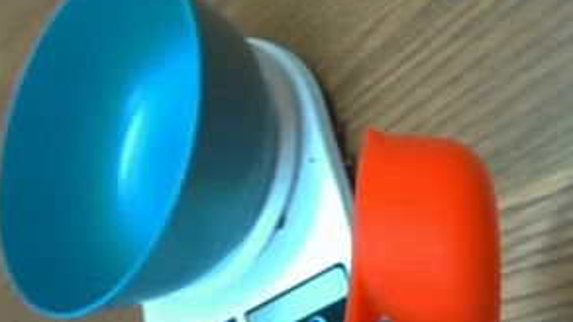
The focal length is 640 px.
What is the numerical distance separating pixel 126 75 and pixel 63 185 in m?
0.07

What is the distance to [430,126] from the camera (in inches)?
11.63

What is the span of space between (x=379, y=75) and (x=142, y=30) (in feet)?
0.43

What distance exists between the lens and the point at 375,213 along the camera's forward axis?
121mm

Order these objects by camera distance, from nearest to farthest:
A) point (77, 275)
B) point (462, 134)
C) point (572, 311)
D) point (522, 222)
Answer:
point (572, 311), point (522, 222), point (462, 134), point (77, 275)

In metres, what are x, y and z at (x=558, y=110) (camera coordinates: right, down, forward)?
(0.113, -0.021, 0.253)

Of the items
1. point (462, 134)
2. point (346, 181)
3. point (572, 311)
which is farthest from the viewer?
point (346, 181)

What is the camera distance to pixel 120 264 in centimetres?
35.3

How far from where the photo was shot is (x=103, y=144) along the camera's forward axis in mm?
384

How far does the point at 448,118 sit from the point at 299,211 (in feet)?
0.28

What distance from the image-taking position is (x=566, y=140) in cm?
24.9

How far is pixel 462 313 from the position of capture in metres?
0.12

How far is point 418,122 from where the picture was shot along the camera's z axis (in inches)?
11.82

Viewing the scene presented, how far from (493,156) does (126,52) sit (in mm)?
210

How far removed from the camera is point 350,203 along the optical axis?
0.30m

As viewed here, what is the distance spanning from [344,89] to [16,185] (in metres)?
0.18

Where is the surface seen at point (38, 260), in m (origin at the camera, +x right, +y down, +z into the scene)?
(-0.122, 0.049, 0.335)

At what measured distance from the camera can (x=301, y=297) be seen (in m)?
0.30

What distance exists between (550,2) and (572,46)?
2.4cm

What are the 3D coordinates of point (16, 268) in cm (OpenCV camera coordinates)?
(-13.0, 5.2, 32.8)

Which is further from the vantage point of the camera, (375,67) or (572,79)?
(375,67)

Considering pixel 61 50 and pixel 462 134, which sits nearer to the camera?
pixel 462 134

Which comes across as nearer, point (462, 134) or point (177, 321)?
point (462, 134)
